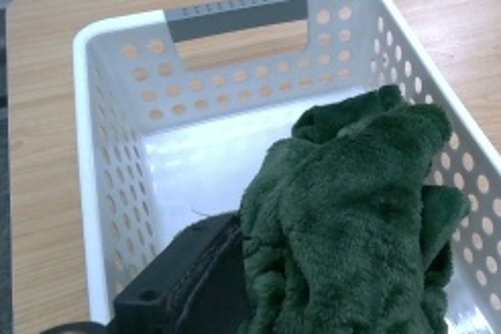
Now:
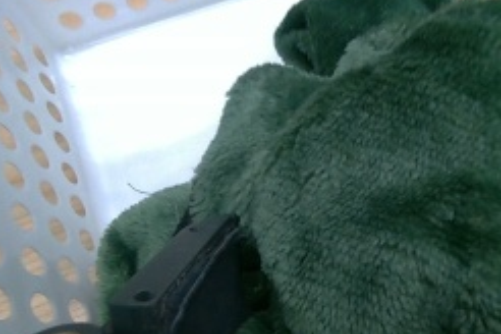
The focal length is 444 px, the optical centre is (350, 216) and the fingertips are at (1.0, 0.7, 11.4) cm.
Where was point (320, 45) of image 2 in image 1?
[322, 133]
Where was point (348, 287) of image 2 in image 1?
[329, 234]
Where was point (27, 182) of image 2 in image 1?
[118, 211]
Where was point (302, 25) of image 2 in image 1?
[310, 122]
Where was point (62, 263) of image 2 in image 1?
[131, 268]
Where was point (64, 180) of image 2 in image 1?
[142, 211]
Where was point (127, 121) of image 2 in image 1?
[185, 179]
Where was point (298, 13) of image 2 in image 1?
[308, 115]
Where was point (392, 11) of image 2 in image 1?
[366, 114]
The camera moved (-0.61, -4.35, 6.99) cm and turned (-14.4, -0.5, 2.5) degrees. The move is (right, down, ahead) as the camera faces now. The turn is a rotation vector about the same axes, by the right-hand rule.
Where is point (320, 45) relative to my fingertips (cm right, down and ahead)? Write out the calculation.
Match in image 1: (322, 133)
Lens distortion: small
Without the rotation = (322, 133) rotated by (14.4, 0.5, -2.5) degrees = (317, 11)
Disparity in y = 11 - 45 = -34 px
Pixels from centre = 11 - 216 = -205 px
Depth = (focal length * move down - pixels from centre * move ahead) / disparity = (444 * (-4.35) - (-205) * 6.99) / (-34) = (-1931.4 - (-1432.95)) / (-34) = -498.45 / (-34) = 14.7 cm
Right of the camera = (x - centre x) * depth / focal length = (320 - 350) * 14.7 / 444 = -1.0 cm
Down from the camera = (y - centre y) * depth / focal length = (45 - 216) * 14.7 / 444 = -5.7 cm
From the fingertips = (right, down, depth) - fingertips = (-1.0, -5.7, 14.7) - (1.0, 0.7, 11.4) = (-2.0, -6.4, 3.3) cm
Between the fingers? no
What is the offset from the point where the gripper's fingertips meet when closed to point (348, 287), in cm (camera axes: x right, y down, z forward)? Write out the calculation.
Match in image 1: (329, 234)
Lens distortion: small
Without the rotation = (329, 234) rotated by (14.4, 0.5, -2.5) degrees = (331, 122)
Disparity in y = 122 - 287 = -165 px
Pixels from centre = 122 - 216 = -94 px
Depth = (focal length * move down - pixels from centre * move ahead) / disparity = (444 * (-4.35) - (-94) * 6.99) / (-165) = (-1931.4 - (-657.06)) / (-165) = -1274.34 / (-165) = 7.7 cm
Right of the camera = (x - centre x) * depth / focal length = (348 - 350) * 7.7 / 444 = 0.0 cm
Down from the camera = (y - centre y) * depth / focal length = (287 - 216) * 7.7 / 444 = 1.2 cm
From the fingertips = (right, down, depth) - fingertips = (0.0, 1.2, 7.7) - (1.0, 0.7, 11.4) = (-1.0, 0.5, -3.7) cm
Between the fingers? maybe
